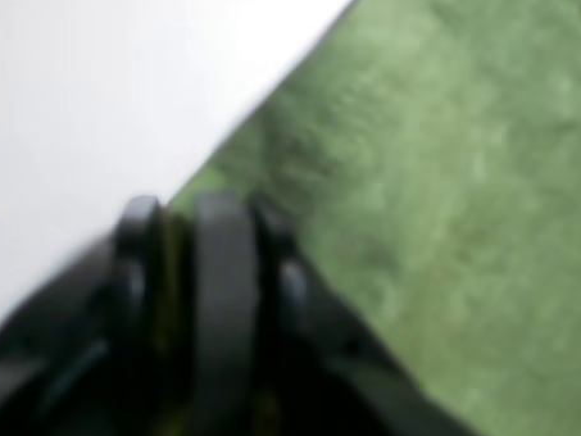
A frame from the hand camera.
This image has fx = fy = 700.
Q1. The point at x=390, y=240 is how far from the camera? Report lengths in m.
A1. 0.132 m.

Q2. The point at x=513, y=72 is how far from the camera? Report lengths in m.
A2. 0.146 m.

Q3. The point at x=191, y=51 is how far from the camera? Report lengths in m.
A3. 0.123 m.

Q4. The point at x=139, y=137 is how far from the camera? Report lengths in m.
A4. 0.119 m.

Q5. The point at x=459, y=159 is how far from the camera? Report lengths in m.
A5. 0.140 m.

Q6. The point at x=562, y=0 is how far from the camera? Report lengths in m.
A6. 0.152 m.

